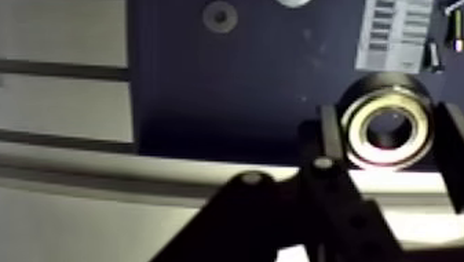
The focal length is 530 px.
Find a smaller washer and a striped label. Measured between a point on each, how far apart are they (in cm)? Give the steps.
Smaller washer: pixel (220, 17), depth ~ 26.9 cm
Striped label: pixel (397, 25), depth ~ 27.5 cm
Difference across the image ~ 9.2 cm
Depth difference = 27.5 - 26.9 = 0.6 cm
Straight-line distance = sqrt(difference across the image**2 + depth difference**2) = sqrt(9.2**2 + 0.6**2) = 9.2 cm
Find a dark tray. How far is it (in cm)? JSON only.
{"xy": [198, 98], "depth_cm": 28.8}
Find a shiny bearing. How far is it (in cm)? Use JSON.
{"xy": [393, 127], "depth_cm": 18.4}
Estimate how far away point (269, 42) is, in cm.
27.6
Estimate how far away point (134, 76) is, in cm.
25.6
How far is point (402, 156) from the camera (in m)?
0.179
